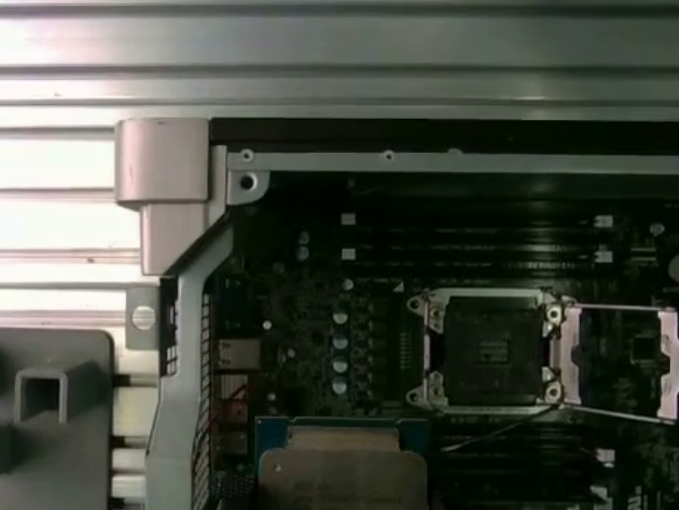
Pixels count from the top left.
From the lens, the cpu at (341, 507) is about 14.6 cm away.
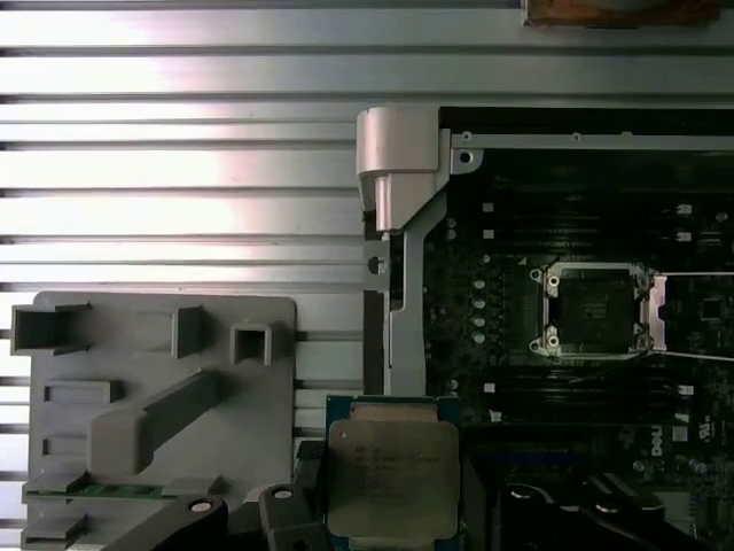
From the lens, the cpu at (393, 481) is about 14.7 cm away.
